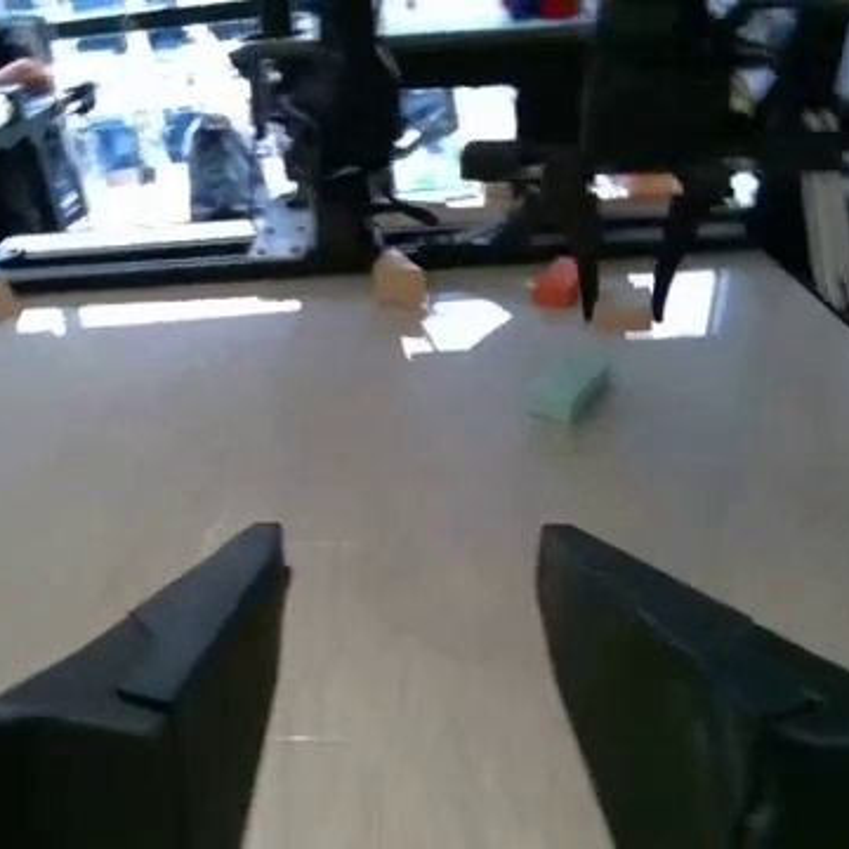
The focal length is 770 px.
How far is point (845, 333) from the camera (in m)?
0.518
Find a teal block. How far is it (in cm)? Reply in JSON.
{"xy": [574, 392], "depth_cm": 47.2}
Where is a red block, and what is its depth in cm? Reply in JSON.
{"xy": [557, 286], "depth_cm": 58.9}
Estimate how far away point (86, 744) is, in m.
0.045
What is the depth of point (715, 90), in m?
0.345
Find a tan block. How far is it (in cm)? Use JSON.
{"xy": [399, 281], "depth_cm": 61.3}
